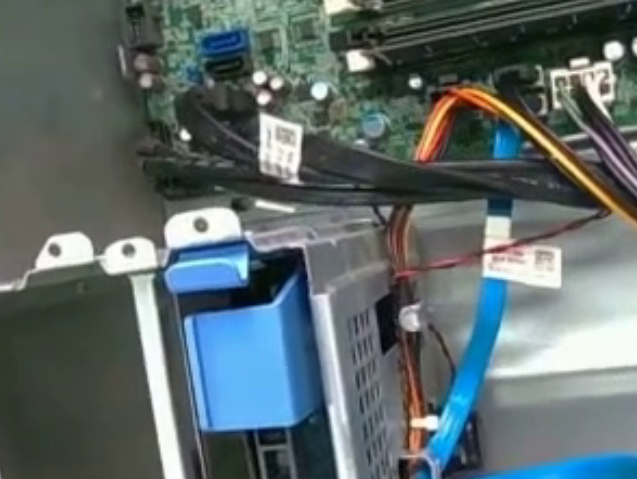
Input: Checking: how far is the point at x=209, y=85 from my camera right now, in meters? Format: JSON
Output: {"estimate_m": 0.329}
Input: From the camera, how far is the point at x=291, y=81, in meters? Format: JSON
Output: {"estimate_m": 0.322}
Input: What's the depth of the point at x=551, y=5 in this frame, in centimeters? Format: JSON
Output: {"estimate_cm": 28.8}
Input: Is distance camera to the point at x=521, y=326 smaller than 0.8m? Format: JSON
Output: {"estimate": true}
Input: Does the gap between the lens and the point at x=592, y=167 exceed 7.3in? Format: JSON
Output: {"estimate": true}
